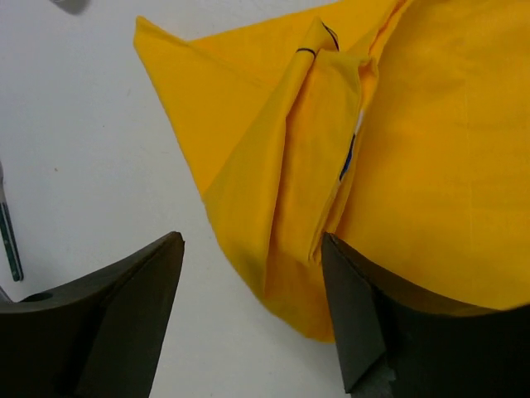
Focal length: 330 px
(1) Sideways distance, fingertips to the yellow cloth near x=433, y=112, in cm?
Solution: right 12.8 cm
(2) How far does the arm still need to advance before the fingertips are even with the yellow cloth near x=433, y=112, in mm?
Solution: about 118 mm
